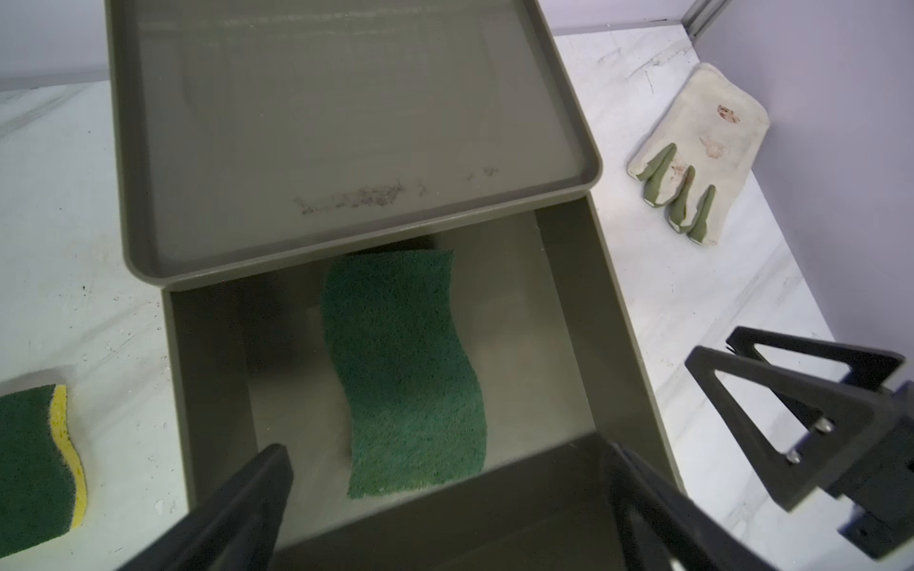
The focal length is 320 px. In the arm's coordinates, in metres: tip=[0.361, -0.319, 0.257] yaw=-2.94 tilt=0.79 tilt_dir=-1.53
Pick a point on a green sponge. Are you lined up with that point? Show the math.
Green sponge: pixel (404, 369)
Going straight down, the gripper lands at: (428, 433)
Offset right in the picture ≈ -0.013 m
Offset up in the picture ≈ 0.028 m
Picture right, in the arm's axes = (cos(yaw), sin(yaw)) = (cos(-2.94), sin(-2.94)) = (-0.980, -0.200)
Picture up, in the arm's axes = (-sin(yaw), cos(yaw)) = (0.200, -0.980)
Move = offset right · picture right + offset up · picture up = -0.013 · (-0.980, -0.200) + 0.028 · (0.200, -0.980) = (0.018, -0.025) m
Goal = tip + move = (0.361, -0.319) + (0.018, -0.025) = (0.379, -0.344) m
Length of the move = √(0.018² + (-0.025)²) = 0.031 m
Lined up (within 0.02 m)? 0.031 ≥ 0.02, so no
